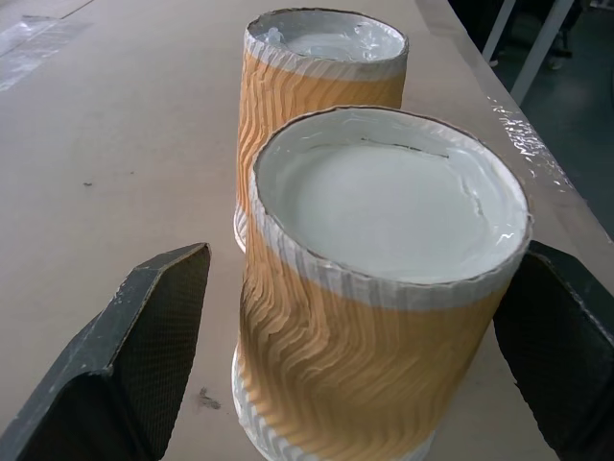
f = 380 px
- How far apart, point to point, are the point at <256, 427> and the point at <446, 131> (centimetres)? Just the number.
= 8.5
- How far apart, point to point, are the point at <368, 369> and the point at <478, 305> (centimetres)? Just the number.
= 2.2
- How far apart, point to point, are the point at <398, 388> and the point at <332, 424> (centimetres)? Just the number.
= 1.6
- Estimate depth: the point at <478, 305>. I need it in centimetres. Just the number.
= 6.5
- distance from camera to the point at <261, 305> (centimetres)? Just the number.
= 7.2
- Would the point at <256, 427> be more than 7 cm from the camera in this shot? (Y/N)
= Y
